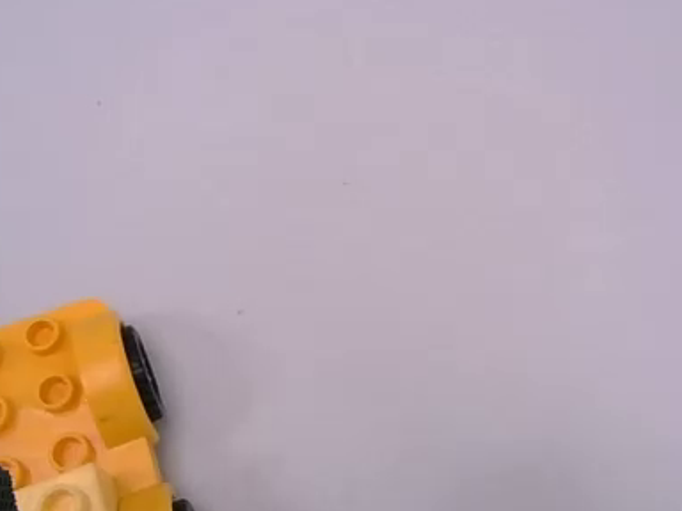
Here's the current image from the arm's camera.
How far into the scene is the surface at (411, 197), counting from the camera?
around 231 millimeters
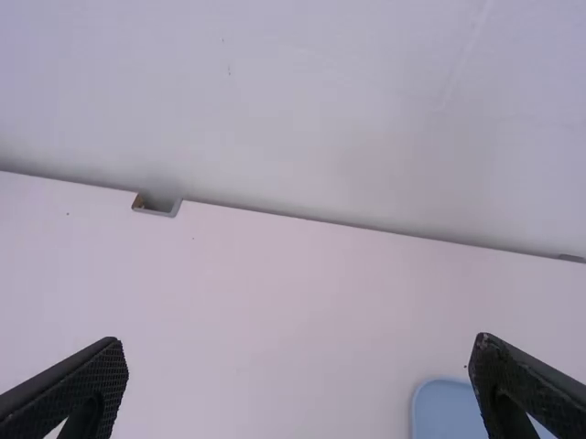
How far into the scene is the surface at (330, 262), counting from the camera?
around 464 millimeters
